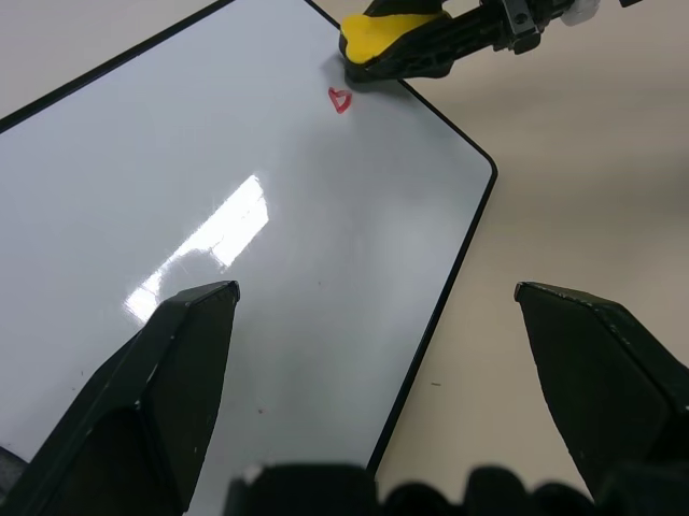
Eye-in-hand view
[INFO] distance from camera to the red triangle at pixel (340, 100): 9.0 in
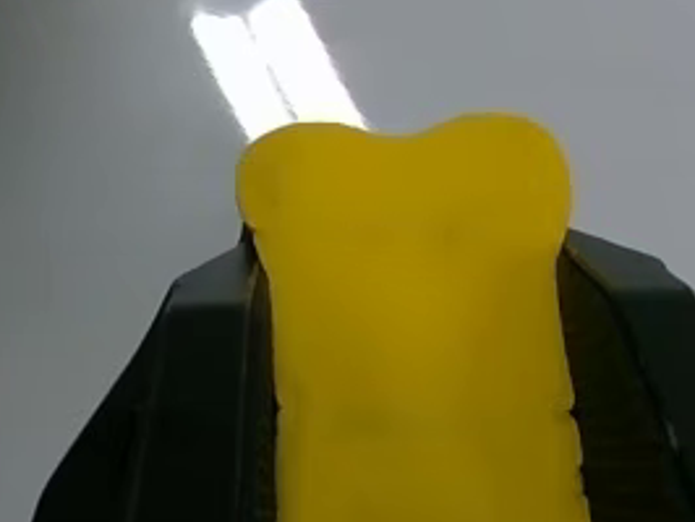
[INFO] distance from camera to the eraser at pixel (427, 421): 3.4 in
